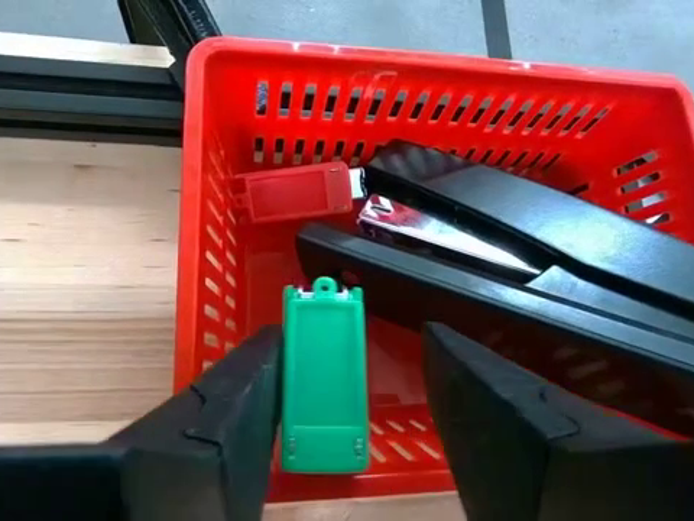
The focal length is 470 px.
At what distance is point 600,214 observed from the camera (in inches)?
5.25

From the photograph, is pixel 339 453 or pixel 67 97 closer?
pixel 339 453

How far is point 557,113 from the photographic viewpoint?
154 mm

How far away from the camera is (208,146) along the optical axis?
12.0cm

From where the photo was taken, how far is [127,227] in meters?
0.160

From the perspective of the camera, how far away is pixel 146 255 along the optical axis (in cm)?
15.9

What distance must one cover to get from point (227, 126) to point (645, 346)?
124 mm

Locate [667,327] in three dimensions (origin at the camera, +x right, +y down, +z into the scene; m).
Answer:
(0.081, 0.017, 0.123)

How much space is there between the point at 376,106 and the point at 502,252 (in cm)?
5.8

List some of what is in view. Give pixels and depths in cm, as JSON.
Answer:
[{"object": "red basket", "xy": [221, 217], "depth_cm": 13.0}, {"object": "small green stapler", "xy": [324, 372], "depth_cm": 9.5}]

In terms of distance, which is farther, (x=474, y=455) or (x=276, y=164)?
(x=276, y=164)

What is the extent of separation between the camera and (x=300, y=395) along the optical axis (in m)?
0.093

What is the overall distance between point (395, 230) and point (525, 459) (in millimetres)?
72

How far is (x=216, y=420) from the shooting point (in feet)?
0.205

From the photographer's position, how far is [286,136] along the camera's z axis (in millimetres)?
146

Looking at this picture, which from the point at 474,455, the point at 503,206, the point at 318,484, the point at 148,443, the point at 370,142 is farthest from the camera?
the point at 370,142

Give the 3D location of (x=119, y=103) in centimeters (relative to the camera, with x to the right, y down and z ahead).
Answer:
(-7.8, -5.4, 15.6)
